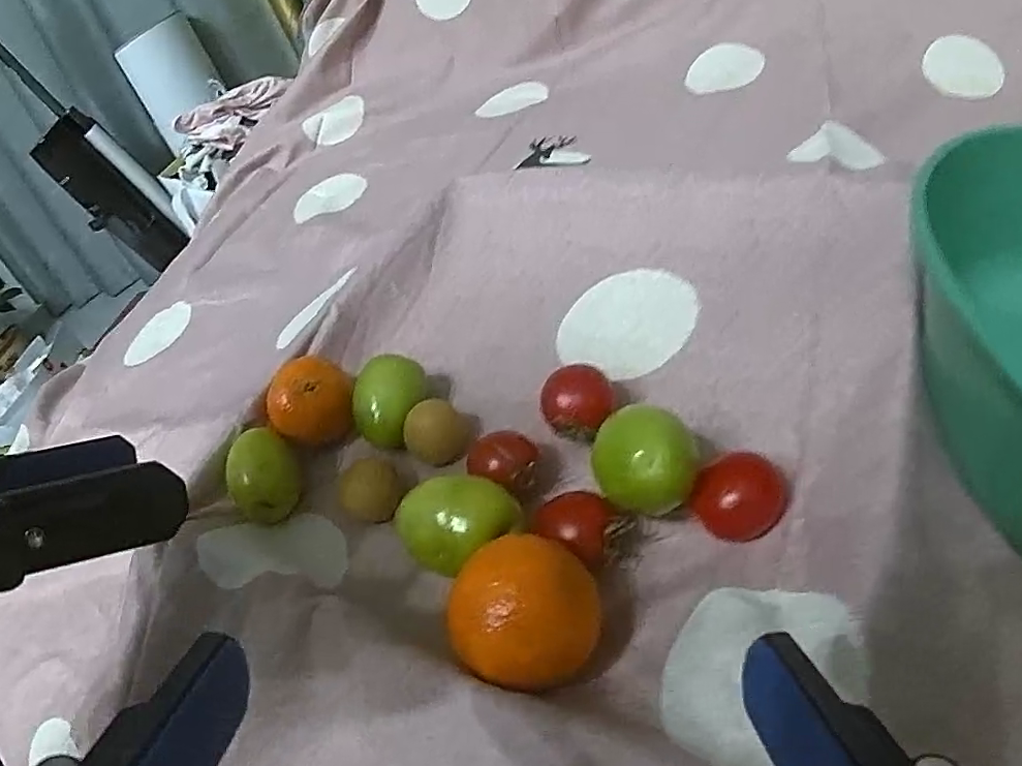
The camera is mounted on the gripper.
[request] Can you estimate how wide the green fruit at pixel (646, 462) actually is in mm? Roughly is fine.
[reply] 34 millimetres
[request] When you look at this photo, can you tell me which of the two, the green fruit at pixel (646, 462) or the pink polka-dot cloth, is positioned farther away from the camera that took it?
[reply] the pink polka-dot cloth
